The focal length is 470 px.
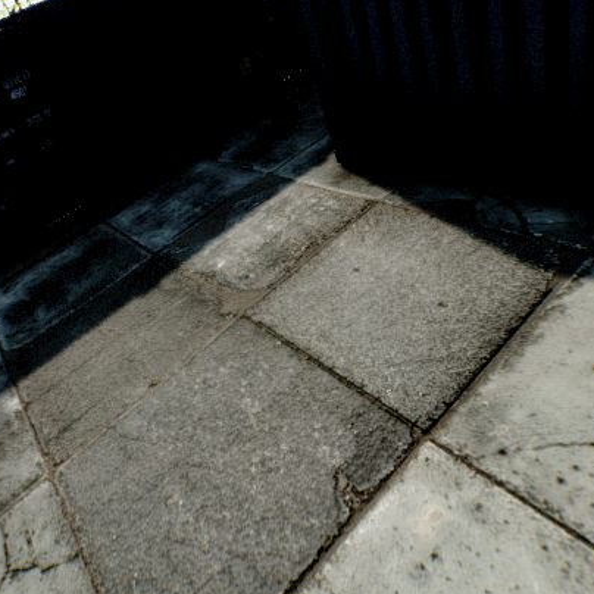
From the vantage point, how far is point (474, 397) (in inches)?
128

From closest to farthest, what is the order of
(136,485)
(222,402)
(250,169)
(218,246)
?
(136,485), (222,402), (218,246), (250,169)

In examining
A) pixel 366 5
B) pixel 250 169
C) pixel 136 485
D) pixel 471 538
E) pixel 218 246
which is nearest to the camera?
pixel 471 538

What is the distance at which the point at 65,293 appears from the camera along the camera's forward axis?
570cm

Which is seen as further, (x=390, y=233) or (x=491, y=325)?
(x=390, y=233)

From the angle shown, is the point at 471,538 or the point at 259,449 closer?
the point at 471,538

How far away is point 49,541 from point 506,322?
11.7ft

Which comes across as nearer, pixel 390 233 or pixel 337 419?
pixel 337 419

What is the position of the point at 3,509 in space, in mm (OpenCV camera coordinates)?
(-2259, 1622, 3560)

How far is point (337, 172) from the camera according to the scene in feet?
19.6

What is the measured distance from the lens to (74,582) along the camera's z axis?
302 cm

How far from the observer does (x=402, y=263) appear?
172 inches

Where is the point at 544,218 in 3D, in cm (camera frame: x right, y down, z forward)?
(211, -70, 430)

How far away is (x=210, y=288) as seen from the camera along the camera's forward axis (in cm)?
490

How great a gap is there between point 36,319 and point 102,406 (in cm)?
210

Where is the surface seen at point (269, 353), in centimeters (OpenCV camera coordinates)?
(-24, 46, 401)

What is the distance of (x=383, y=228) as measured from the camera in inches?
191

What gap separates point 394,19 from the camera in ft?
14.1

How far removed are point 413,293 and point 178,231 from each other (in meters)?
3.31

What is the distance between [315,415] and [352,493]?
0.60m

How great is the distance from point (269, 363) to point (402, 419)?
3.73 feet

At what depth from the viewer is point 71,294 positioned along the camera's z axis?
5633 millimetres

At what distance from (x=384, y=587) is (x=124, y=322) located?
3.42 meters
